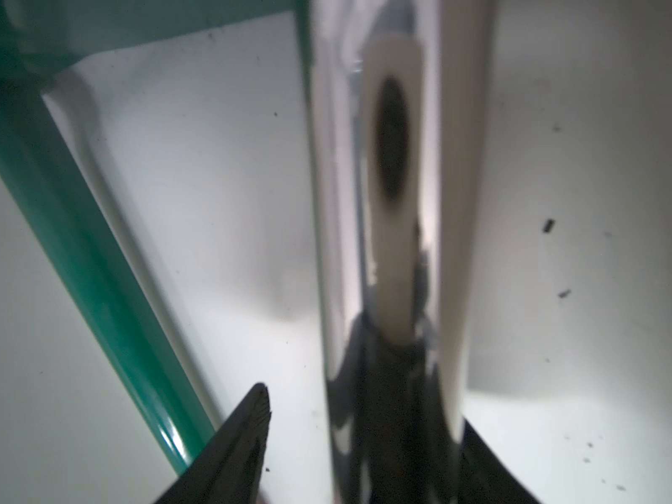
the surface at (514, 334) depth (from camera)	8.3cm
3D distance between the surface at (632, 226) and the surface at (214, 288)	13.6cm
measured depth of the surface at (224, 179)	10.0cm
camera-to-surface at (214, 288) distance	12.2cm
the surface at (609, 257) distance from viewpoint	6.7cm
